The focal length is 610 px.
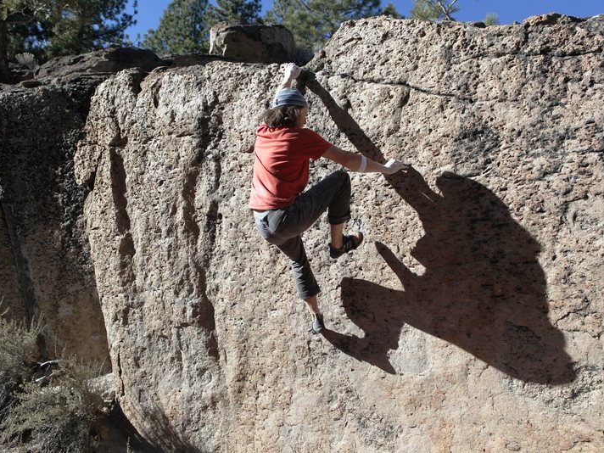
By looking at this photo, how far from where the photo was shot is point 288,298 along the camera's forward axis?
129 inches

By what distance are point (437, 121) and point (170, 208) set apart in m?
1.64

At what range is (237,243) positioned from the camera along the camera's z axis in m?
3.41

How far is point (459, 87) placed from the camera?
112 inches

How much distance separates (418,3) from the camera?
400 inches

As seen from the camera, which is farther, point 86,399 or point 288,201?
point 86,399

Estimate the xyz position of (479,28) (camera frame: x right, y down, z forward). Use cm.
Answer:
(82, -92, 285)

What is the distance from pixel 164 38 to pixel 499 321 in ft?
56.2

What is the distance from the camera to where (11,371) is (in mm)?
4180

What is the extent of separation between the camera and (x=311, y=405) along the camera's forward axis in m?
3.26

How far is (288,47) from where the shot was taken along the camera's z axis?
868cm

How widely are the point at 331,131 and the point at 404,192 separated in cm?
50

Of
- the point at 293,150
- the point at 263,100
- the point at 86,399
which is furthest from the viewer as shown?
the point at 86,399

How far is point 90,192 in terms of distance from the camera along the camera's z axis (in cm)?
406

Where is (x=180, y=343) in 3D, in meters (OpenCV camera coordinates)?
(-0.74, 0.71, 3.70)

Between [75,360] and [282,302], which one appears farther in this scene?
[75,360]

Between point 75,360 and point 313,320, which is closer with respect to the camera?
point 313,320

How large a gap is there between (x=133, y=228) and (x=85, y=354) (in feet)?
3.83

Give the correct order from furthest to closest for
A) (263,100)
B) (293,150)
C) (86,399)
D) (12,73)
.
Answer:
(12,73) > (86,399) > (263,100) > (293,150)

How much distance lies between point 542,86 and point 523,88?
3.0 inches

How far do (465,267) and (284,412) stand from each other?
1281 millimetres

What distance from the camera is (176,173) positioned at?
11.7ft

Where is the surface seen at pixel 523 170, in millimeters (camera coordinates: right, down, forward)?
(975, -244, 2701)
